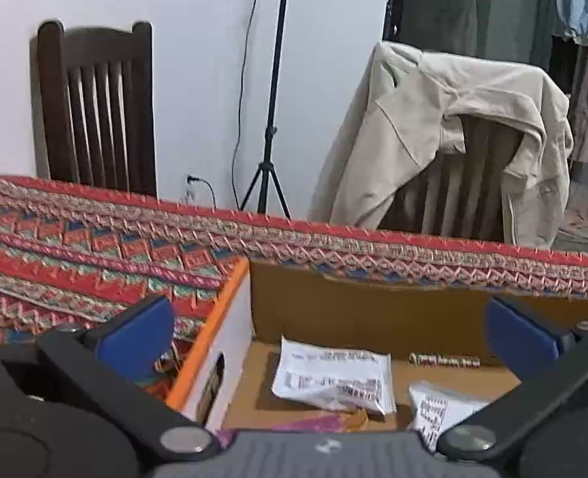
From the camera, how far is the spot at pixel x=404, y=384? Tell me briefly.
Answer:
That's 34cm.
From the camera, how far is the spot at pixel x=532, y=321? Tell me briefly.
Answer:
That's 11cm.
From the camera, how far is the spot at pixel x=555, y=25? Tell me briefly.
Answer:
That's 211cm.
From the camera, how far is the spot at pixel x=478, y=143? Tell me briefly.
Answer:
That's 107cm.
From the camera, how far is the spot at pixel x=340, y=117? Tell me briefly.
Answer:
That's 177cm.
